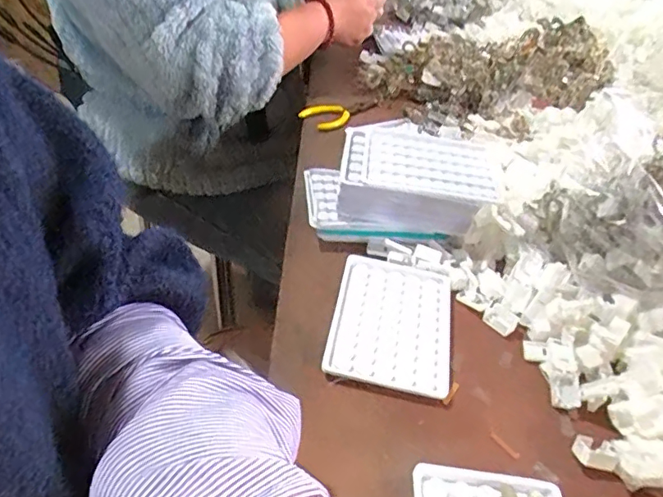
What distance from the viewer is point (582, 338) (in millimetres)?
420

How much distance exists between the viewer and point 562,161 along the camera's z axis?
0.613 metres

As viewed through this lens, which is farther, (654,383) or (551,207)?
(551,207)

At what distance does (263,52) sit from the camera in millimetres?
663

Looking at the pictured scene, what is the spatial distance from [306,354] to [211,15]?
0.452 metres

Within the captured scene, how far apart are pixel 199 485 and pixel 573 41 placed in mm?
859

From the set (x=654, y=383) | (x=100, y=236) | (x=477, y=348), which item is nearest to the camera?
(x=100, y=236)

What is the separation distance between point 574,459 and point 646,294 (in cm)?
13.5

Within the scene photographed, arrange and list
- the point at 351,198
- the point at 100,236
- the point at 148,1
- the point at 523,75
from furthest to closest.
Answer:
the point at 523,75
the point at 148,1
the point at 351,198
the point at 100,236

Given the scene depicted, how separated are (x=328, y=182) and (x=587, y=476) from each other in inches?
13.35

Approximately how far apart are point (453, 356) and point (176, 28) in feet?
1.601

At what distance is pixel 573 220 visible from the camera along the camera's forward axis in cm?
46.6

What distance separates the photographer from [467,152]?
1.725 ft

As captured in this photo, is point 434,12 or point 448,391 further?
point 434,12

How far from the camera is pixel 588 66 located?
0.723 metres

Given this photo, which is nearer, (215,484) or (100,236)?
(215,484)

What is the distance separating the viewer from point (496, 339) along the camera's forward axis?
44.6 cm

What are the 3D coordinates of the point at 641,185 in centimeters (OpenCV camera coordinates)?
(25.4, -5.1, 43.0)

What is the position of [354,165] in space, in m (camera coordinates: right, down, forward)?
(0.022, -0.079, 0.497)

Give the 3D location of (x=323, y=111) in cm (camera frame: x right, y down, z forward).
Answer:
(-1.1, -18.9, 72.0)

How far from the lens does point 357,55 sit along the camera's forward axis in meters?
0.841

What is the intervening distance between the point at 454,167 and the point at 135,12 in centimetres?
41.7

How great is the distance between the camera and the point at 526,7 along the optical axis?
115.3cm
